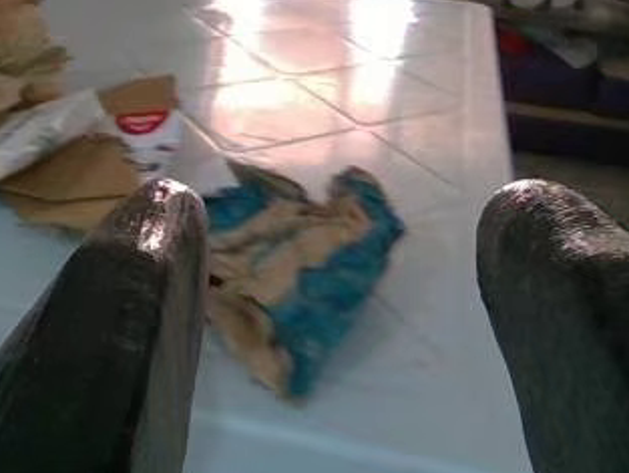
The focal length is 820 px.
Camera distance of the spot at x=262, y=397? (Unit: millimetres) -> Its depth is about 280 mm.
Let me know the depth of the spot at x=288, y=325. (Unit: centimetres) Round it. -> About 28 cm.
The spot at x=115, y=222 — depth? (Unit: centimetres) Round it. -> Maybe 8 cm.
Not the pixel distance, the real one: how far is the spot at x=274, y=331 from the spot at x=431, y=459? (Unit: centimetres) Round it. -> Best guess: 6 cm.
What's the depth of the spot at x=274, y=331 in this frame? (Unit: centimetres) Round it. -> Roughly 28 cm.
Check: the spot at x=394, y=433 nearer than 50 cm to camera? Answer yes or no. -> Yes
